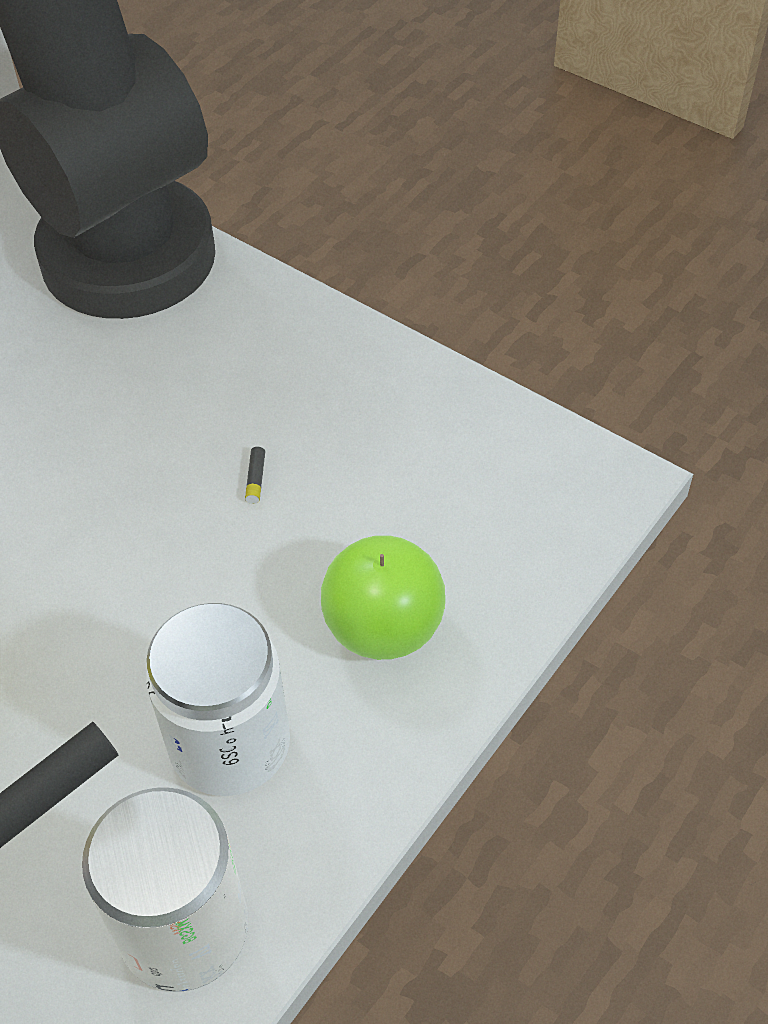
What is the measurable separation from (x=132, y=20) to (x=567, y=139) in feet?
2.61

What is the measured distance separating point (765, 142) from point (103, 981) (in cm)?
175.9

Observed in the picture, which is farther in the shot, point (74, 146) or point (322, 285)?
point (322, 285)

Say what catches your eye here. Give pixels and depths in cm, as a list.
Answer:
- jar (218, 698): 73.2 cm

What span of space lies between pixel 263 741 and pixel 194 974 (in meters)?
0.13

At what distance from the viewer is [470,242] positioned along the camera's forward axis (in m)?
1.98

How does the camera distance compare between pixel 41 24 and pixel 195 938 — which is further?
pixel 41 24

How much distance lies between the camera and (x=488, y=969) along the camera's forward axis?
1.35 m

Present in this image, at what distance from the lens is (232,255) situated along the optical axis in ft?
3.60

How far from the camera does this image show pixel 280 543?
0.93 metres

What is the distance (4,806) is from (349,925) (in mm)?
215

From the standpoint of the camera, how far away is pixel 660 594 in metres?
1.61

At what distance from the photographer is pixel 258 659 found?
0.75 m

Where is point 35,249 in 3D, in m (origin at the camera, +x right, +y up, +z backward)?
(-0.274, 0.206, -1.060)

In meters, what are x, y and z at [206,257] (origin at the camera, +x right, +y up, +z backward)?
(-0.140, 0.201, -1.066)

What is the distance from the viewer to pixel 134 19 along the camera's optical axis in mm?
2326

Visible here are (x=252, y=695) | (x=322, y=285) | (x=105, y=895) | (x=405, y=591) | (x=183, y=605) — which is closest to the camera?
(x=105, y=895)

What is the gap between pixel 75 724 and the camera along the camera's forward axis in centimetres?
84.6
